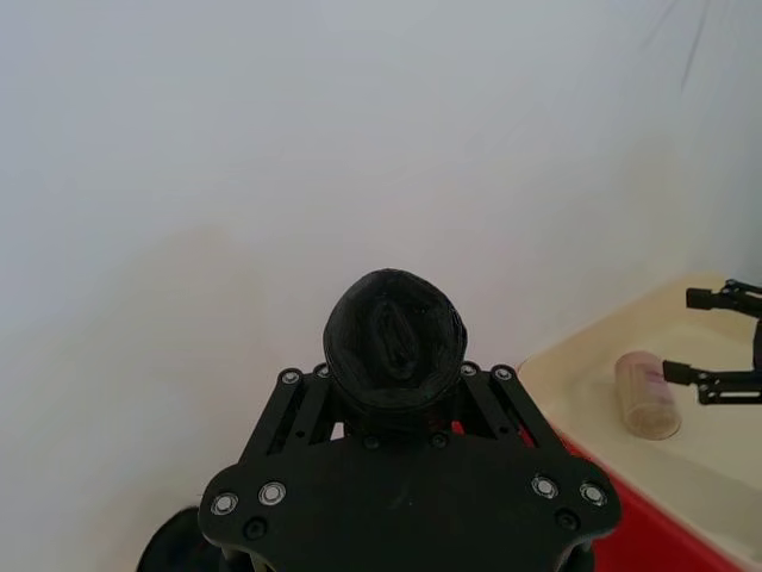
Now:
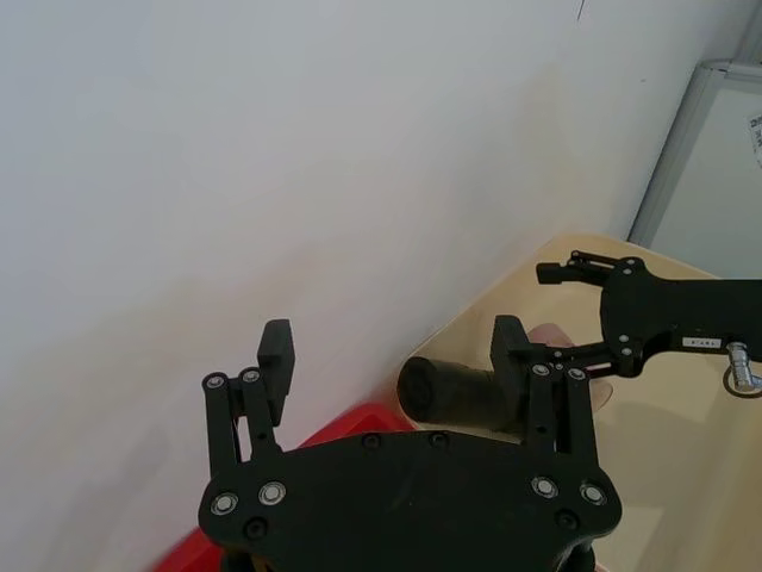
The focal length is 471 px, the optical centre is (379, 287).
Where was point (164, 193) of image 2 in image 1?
[373, 221]
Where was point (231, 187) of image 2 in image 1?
[409, 220]
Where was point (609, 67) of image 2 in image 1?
[718, 125]
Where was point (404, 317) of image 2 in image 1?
[524, 331]
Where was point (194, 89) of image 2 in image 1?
[395, 161]
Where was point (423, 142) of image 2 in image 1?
[540, 192]
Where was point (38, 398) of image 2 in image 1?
[298, 337]
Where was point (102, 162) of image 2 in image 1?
[345, 202]
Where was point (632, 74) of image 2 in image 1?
[749, 129]
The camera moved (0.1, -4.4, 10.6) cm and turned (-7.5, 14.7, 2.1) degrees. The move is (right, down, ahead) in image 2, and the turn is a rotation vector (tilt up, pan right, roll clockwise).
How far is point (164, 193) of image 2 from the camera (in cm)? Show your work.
Match in image 1: (373, 221)
Lens distortion: small
Corrected for the turn = (373, 221) rotated by (7.5, -14.7, -2.1) degrees = (243, 155)
Shift in x = 243 − 164 = 79 px
Pixels from centre = 243 − 379 = -136 px
Depth = (focal length × move right − pixels from centre × move ahead) / shift = (471 × 0.1 − (-136) × 10.6) / 79 = (47.1 − (-1441.6)) / 79 = 1488.7 / 79 = 18.8 cm
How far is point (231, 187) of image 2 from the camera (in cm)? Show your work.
Match in image 1: (409, 220)
Lens distortion: small
Corrected for the turn = (409, 220) rotated by (7.5, -14.7, -2.1) degrees = (282, 155)
Shift in x = 282 − 231 = 51 px
Pixels from centre = 282 − 379 = -97 px
Depth = (focal length × move right − pixels from centre × move ahead) / shift = (471 × 0.1 − (-97) × 10.6) / 51 = (47.1 − (-1028.2)) / 51 = 1075.3 / 51 = 21.1 cm
